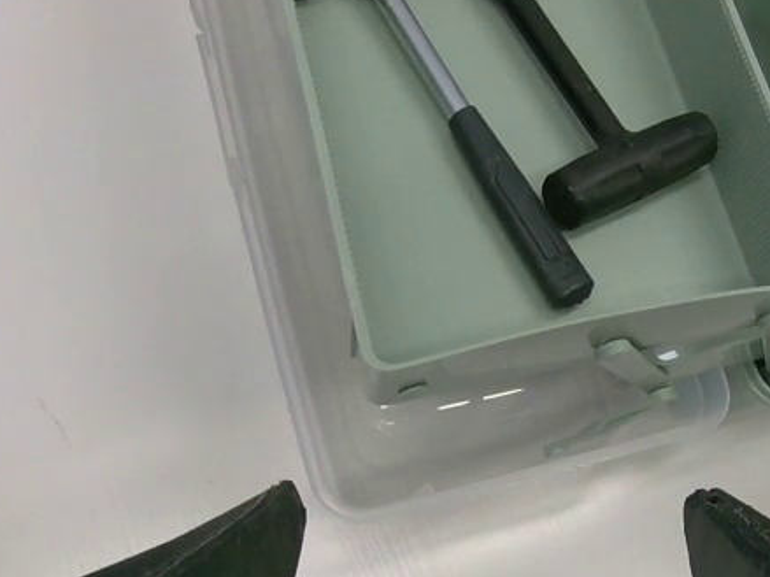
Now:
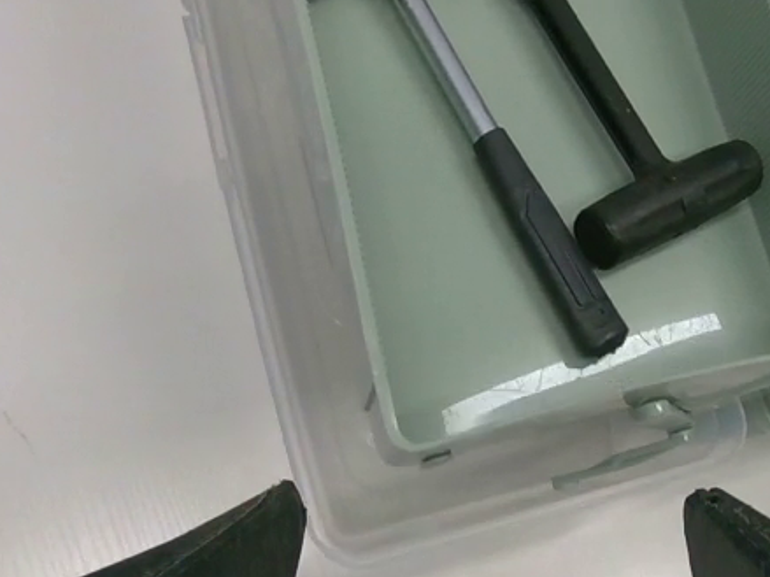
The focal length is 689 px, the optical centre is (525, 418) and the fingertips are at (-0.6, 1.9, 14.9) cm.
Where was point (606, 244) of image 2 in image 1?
[569, 205]
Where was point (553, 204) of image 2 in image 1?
[521, 172]
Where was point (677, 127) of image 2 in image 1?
[644, 110]
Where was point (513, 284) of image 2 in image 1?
[486, 245]
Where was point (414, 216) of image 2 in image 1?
[396, 187]
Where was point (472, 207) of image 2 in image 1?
[448, 178]
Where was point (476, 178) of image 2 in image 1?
[452, 152]
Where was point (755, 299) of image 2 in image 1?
[718, 257]
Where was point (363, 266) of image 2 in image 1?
[342, 215]
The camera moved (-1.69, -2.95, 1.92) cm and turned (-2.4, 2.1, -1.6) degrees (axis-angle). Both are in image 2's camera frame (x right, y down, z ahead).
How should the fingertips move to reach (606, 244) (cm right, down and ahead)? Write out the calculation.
In image 1: (569, 205)
Lens distortion: small
With the camera's turn undone = (569, 205) rotated by (2.4, -2.1, 1.6) degrees = (551, 174)
Parallax in y = 174 − 244 = -70 px
Pixels from centre = 174 − 418 = -244 px
Depth = (focal length × move down − pixels from centre × move ahead) ÷ parallax = (689 × (-2.95) − (-244) × 1.92) ÷ (-70) = (-2032.55 − (-468.48)) ÷ (-70) = -1564.07 ÷ (-70) = 22.3 cm
Right of the camera = (x − centre x) × depth ÷ focal length = (606 − 525) × 22.3 ÷ 689 = 2.6 cm
Down from the camera = (y − centre y) × depth ÷ focal length = (244 − 418) × 22.3 ÷ 689 = -5.6 cm
From the fingertips = (right, down, depth) − fingertips = (2.6, -5.6, 22.3) − (-0.6, 1.9, 14.9) = (3.2, -7.5, 7.4) cm
Would the fingertips close on that exact spot? no
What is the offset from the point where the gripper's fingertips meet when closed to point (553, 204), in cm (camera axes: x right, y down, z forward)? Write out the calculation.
In image 1: (521, 172)
Lens distortion: small
With the camera's turn undone = (521, 172) rotated by (2.4, -2.1, 1.6) degrees = (503, 138)
Parallax in y = 138 − 204 = -66 px
Pixels from centre = 138 − 418 = -280 px
Depth = (focal length × move down − pixels from centre × move ahead) ÷ parallax = (689 × (-2.95) − (-280) × 1.92) ÷ (-66) = (-2032.55 − (-537.6)) ÷ (-66) = -1494.95 ÷ (-66) = 22.7 cm
Right of the camera = (x − centre x) × depth ÷ focal length = (553 − 525) × 22.7 ÷ 689 = 0.9 cm
Down from the camera = (y − centre y) × depth ÷ focal length = (204 − 418) × 22.7 ÷ 689 = -7.1 cm
From the fingertips = (right, down, depth) − fingertips = (0.9, -7.1, 22.7) − (-0.6, 1.9, 14.9) = (1.5, -9.0, 7.8) cm
Would the fingertips close on that exact spot? no
